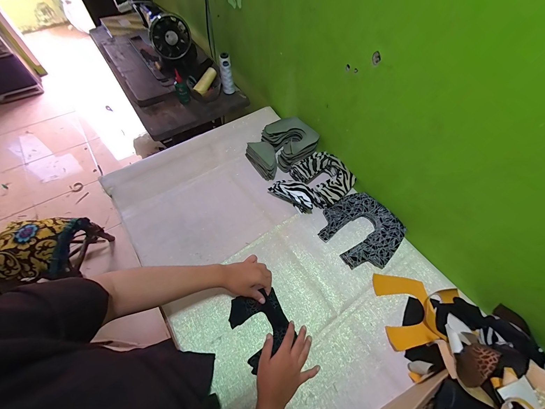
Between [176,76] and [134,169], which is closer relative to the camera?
[134,169]

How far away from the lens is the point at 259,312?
21.29 inches

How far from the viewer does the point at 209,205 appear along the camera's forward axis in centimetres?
69.6

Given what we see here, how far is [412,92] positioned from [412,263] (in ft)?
1.33

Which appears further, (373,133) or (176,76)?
(176,76)

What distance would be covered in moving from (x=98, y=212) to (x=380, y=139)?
1699 millimetres

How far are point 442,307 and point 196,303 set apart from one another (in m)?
0.56

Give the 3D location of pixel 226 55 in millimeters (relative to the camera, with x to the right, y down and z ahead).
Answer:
(-175, -563, 907)

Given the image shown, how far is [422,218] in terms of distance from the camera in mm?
577

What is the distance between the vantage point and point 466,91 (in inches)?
15.16

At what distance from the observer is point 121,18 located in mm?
1223

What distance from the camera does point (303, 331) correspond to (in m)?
0.52

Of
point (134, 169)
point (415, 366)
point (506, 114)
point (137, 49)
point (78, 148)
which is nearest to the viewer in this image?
point (506, 114)

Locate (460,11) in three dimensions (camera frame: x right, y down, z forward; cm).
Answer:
(27.3, -28.1, 34.8)

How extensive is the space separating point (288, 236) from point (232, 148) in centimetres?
36.2

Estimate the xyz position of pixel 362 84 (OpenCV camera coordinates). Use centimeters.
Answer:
(20.1, -26.9, 53.8)

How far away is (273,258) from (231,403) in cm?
29.8

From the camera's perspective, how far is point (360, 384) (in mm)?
478

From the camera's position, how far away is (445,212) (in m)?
0.52

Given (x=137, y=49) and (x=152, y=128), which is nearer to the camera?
(x=152, y=128)

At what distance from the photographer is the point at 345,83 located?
573 mm

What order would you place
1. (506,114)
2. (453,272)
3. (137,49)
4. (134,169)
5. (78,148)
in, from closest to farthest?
(506,114) → (453,272) → (134,169) → (137,49) → (78,148)

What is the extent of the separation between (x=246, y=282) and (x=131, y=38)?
1.33 m
